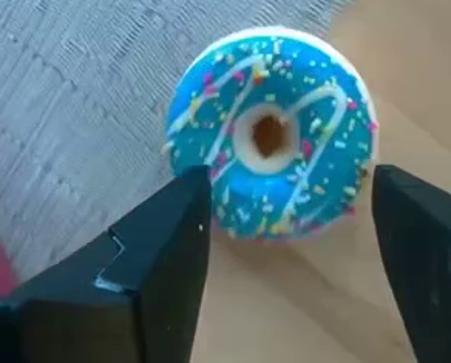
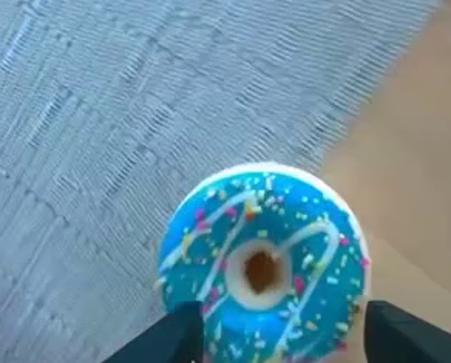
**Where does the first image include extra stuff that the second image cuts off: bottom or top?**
Bottom.

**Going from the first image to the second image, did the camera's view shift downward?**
No.

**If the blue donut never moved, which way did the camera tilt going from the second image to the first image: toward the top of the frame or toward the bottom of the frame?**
Toward the bottom of the frame.

